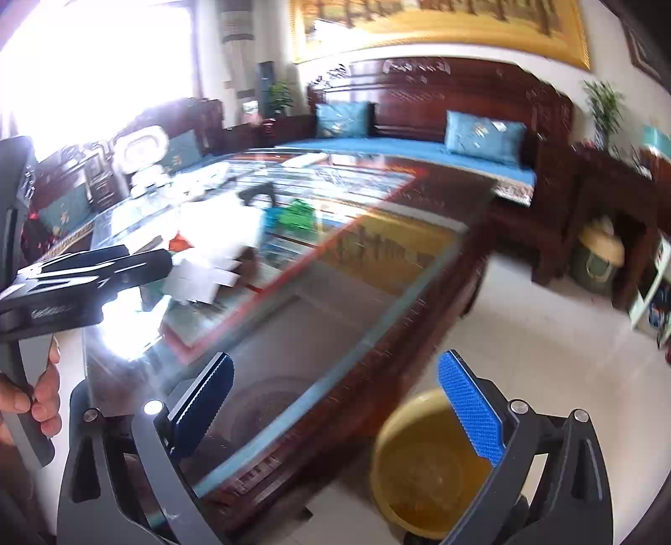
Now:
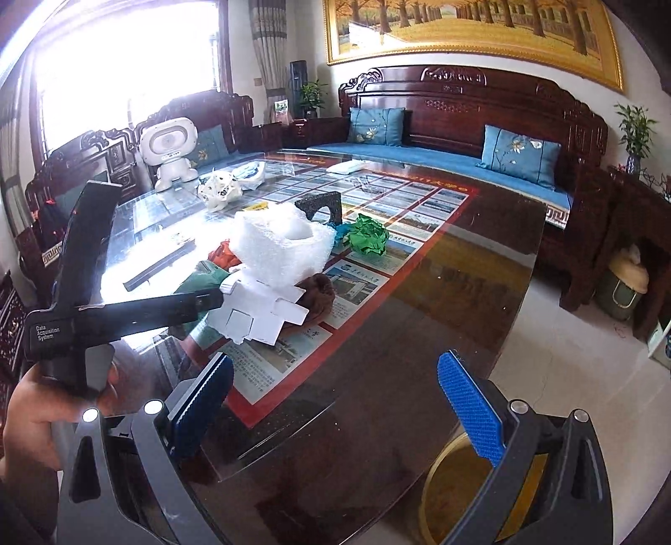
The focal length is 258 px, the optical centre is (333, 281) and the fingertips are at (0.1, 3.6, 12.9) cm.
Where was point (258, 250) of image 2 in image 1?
[198, 232]
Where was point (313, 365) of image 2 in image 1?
[240, 318]
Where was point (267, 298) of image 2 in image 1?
[206, 268]
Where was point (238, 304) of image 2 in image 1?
[183, 273]
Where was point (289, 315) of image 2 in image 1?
[220, 279]
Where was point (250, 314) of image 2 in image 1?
[190, 279]
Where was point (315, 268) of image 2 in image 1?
[249, 243]
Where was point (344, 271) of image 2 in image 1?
[276, 246]
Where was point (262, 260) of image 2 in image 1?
[201, 240]
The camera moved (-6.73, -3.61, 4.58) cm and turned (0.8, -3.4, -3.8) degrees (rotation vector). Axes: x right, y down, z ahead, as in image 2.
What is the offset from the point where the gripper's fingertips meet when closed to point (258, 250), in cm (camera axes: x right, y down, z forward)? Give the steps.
In image 1: (198, 232)
Lens distortion: too large to triangulate
Depth ≈ 24.6 cm
Right of the camera ≈ -7.4 cm
Down from the camera ≈ -3.1 cm
From the fingertips = (right, down, depth) - fingertips = (-7.4, -3.1, 24.6) - (0.1, 3.6, 12.9) = (-7.5, -6.7, 11.7) cm
Between the fingers? no
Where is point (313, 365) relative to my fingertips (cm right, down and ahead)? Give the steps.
In image 1: (240, 318)
Lens distortion: too large to triangulate
Depth ≈ 21.1 cm
Right of the camera ≈ -1.7 cm
Down from the camera ≈ 7.1 cm
From the fingertips = (right, down, depth) - fingertips = (-1.7, 7.1, 21.1) - (0.1, 3.6, 12.9) = (-1.8, 3.5, 8.2) cm
Between the fingers? no
